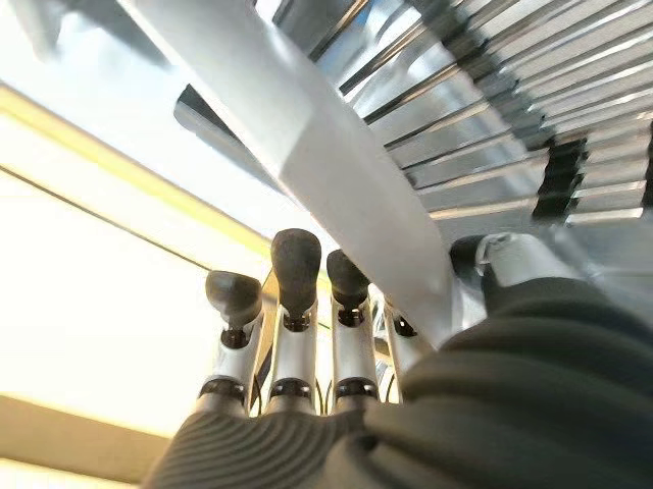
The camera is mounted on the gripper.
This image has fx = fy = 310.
The camera is separated from the spot at (x=45, y=377) by 33 cm.
In camera coordinates, the spot at (x=133, y=311) has a depth of 37 cm.
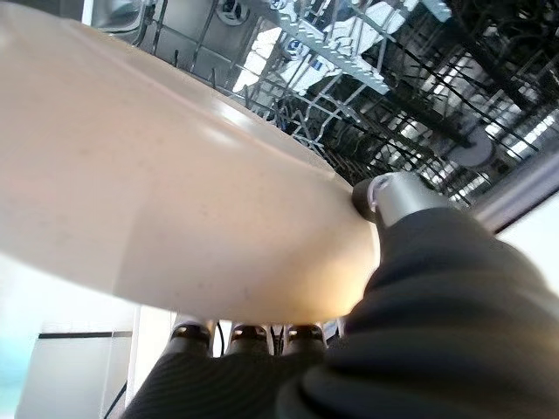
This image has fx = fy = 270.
The camera is separated from the spot at (x=449, y=154) by 44 cm.
In camera coordinates, the spot at (x=244, y=14) has a depth of 27 cm.
